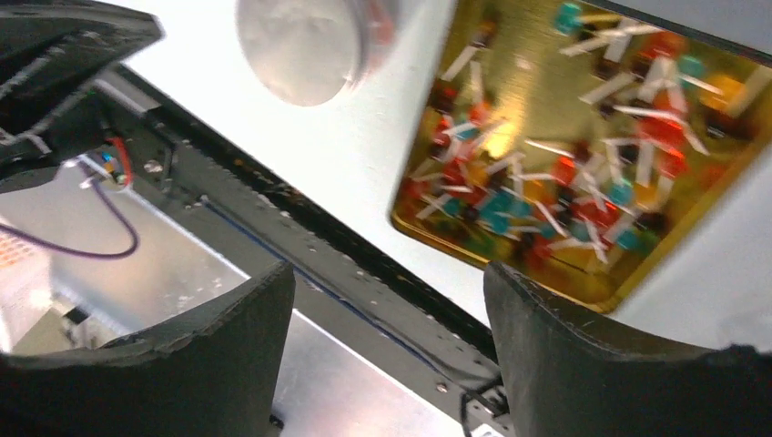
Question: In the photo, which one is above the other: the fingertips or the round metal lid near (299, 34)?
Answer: The round metal lid near (299, 34) appears above the fingertips in the photo.

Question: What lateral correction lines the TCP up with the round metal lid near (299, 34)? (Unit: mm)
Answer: Around 50 mm to the left.

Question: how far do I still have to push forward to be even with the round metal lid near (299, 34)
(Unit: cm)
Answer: Approx. 14.1 cm.

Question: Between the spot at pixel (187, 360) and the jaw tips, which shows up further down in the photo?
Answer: In the photo, the spot at pixel (187, 360) appears further down.

